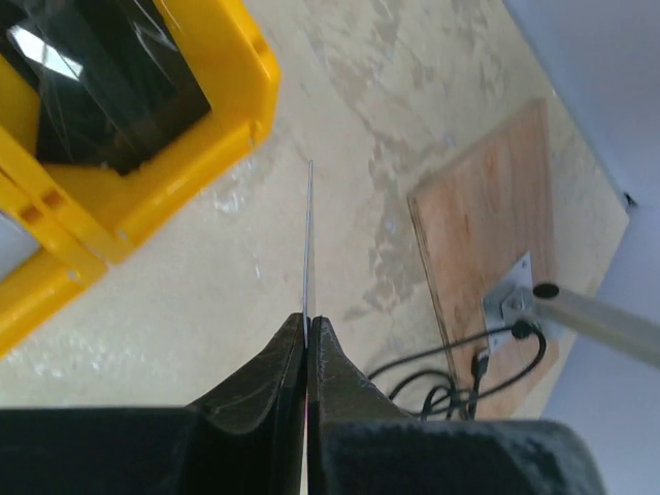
- The point at [295, 34] to the point at [12, 245], how far?
(A) 14.7 centimetres
(B) 21.4 centimetres
- B
- Looking at this photo, would you say the point at [43, 303] is nearer to the camera than the point at [629, 338]?
(A) No
(B) Yes
- B
- Can you tell how far the point at [295, 34] is from the camera?
(A) 101.5 centimetres
(B) 186.1 centimetres
(C) 30.2 centimetres
(D) 55.4 centimetres
- C
- What is the depth value of the point at [12, 245]?
(A) 48.1 centimetres
(B) 10.2 centimetres
(C) 22.1 centimetres
(D) 4.7 centimetres
- C
- Tell me how far into the scene the point at [657, 293] sits, measured from the camera.
(A) 37.8 centimetres
(B) 74.4 centimetres
(C) 146.4 centimetres
- B
- Estimate the camera's range to the point at [279, 400].
(A) 7.9 centimetres
(B) 11.6 centimetres
(C) 5.3 centimetres
- A
- Distance of the point at [497, 376] from the lens?
(A) 59.7 centimetres
(B) 112.7 centimetres
- A
- Estimate the true distance between the point at [279, 400] and the point at [629, 338].
(A) 21.9 centimetres
(B) 45.1 centimetres
- B
